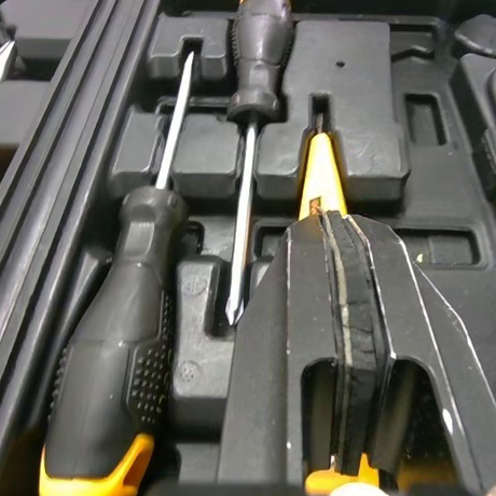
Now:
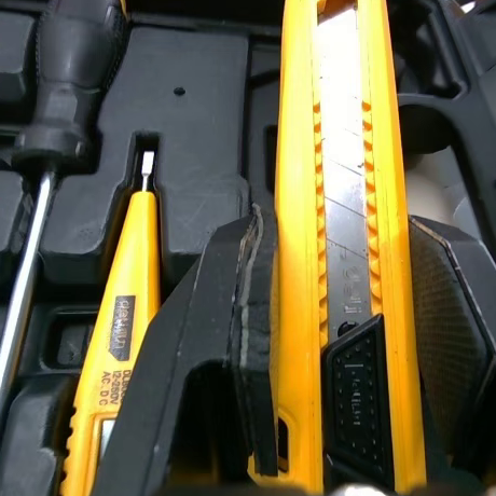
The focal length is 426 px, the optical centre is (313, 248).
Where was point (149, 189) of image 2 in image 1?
[324, 132]
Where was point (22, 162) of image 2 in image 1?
[236, 115]
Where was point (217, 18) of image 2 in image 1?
[362, 9]
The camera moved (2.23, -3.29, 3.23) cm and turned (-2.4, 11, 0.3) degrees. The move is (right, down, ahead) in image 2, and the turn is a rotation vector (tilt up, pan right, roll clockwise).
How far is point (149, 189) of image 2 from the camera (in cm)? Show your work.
Same point in image 1: (324, 132)
Lens distortion: small
With the camera's turn undone = (324, 132) rotated by (2.4, -11, -0.3) degrees = (240, 111)
Parallax in x = 240 - 149 = 91 px
Pixels from centre = 240 - 313 = -73 px
Depth = (focal length * move right - pixels from centre * move ahead) / parallax = (426 * 2.23 - (-73) * 3.23) / 91 = (949.98 - (-235.79)) / 91 = 1185.77 / 91 = 13.0 cm
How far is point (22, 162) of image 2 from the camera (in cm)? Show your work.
Same point in image 1: (236, 115)
Lens distortion: small
With the camera's turn undone = (236, 115) rotated by (2.4, -11, -0.3) degrees = (145, 88)
Parallax in x = 145 - 22 = 123 px
Pixels from centre = 145 - 313 = -168 px
Depth = (focal length * move right - pixels from centre * move ahead) / parallax = (426 * 2.23 - (-168) * 3.23) / 123 = (949.98 - (-542.64)) / 123 = 1492.62 / 123 = 12.1 cm
